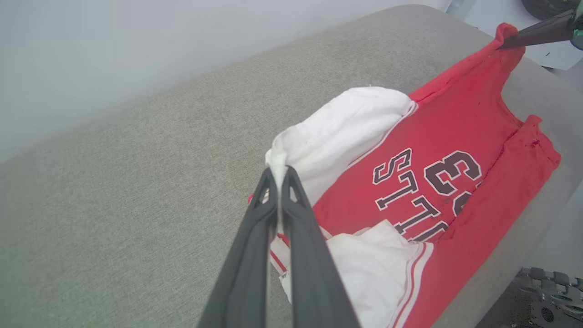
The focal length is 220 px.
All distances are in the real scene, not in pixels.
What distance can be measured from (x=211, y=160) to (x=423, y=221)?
276mm

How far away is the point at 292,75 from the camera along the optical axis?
0.399 meters

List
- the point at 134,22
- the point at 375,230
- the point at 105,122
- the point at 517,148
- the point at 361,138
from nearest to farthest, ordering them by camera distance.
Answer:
the point at 361,138 → the point at 375,230 → the point at 517,148 → the point at 105,122 → the point at 134,22

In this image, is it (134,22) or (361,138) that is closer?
(361,138)

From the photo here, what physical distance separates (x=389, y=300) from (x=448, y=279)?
73mm

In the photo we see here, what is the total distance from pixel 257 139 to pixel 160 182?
0.447 ft

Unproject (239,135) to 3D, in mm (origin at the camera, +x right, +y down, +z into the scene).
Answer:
(-74, -30, 321)

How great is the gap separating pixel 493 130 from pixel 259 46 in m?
0.552

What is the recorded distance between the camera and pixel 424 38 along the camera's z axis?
18.44 inches

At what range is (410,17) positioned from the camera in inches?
20.75

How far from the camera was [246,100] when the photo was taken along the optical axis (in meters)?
0.363

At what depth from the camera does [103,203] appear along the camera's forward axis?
0.269 m

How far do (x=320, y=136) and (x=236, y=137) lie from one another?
0.684 feet

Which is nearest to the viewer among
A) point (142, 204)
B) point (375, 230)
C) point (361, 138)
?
point (361, 138)

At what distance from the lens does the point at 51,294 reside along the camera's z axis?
0.215 m

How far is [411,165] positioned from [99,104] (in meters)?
0.639

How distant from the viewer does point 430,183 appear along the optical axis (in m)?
0.287

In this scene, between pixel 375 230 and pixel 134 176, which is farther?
pixel 134 176

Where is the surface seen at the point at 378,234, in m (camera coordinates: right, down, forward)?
(0.093, 0.084, 0.237)

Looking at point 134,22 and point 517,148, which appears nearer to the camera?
point 517,148

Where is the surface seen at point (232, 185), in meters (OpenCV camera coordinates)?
(-0.073, 0.037, 0.279)

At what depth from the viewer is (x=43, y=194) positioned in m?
0.281

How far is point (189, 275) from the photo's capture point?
0.741 feet
